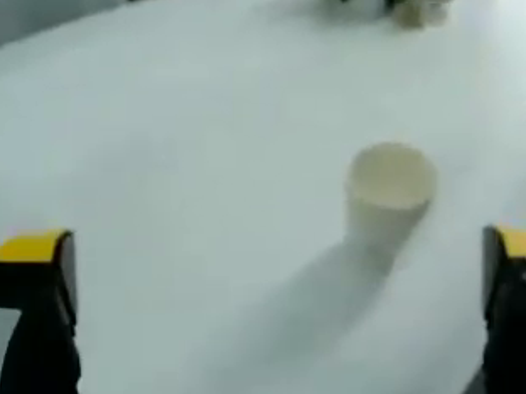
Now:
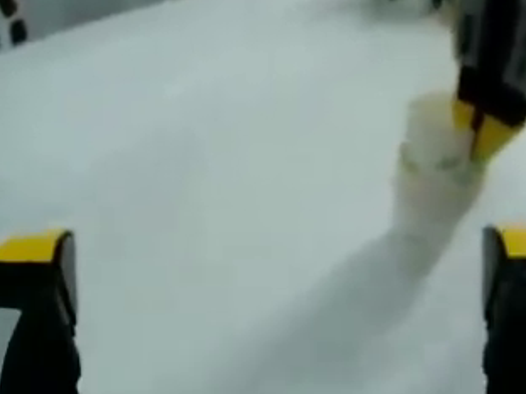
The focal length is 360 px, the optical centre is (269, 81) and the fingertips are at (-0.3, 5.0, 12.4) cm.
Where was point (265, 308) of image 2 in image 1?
[240, 309]
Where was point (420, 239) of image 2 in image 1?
[386, 235]
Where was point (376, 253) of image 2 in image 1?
[347, 249]
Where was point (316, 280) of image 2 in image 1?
[287, 279]
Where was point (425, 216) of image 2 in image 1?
[389, 214]
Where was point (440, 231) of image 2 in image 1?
[405, 226]
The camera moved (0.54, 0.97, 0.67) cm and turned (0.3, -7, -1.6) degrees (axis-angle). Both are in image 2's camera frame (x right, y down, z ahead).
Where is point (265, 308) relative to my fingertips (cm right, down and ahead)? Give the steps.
Match in image 1: (240, 309)
Lens distortion: too large to triangulate
Depth ≈ 24.7 cm
Right of the camera ≈ -0.4 cm
Down from the camera ≈ 18.3 cm
Offset = (right, down, depth) - fingertips = (-0.4, 18.3, 24.7) - (-0.3, 5.0, 12.4) = (-0.1, 13.3, 12.3) cm
Between the fingers? no
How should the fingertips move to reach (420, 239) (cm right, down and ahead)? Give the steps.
Match in image 1: (386, 235)
Lens distortion: too large to triangulate
Depth ≈ 26.3 cm
Right of the camera ≈ 12.7 cm
Down from the camera ≈ 13.4 cm
Offset = (right, down, depth) - fingertips = (12.7, 13.4, 26.3) - (-0.3, 5.0, 12.4) = (13.0, 8.4, 13.9) cm
Between the fingers? no
